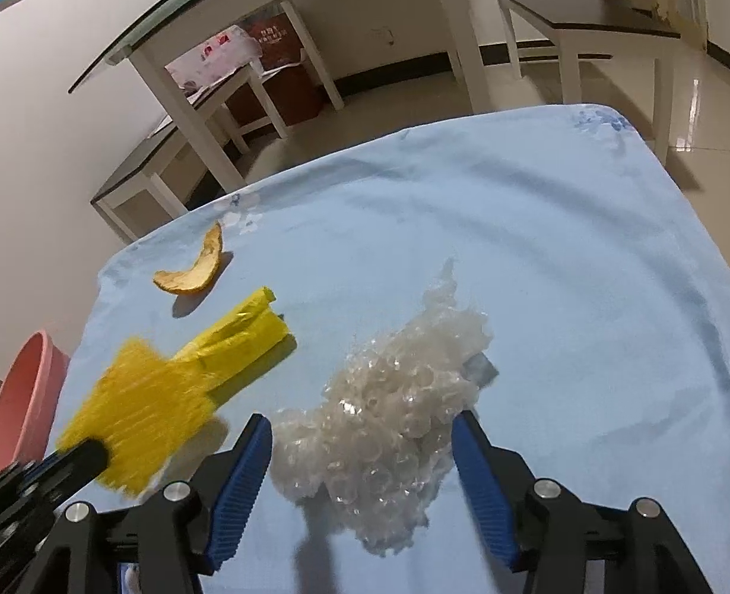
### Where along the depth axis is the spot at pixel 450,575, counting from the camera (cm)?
10.1 centimetres

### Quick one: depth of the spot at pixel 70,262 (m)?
0.862 metres

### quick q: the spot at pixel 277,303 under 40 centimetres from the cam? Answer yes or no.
Yes

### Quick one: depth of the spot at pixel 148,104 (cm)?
116.9 centimetres

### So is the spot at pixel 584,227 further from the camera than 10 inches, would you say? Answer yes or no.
No

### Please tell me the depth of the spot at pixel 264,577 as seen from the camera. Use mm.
121 millimetres

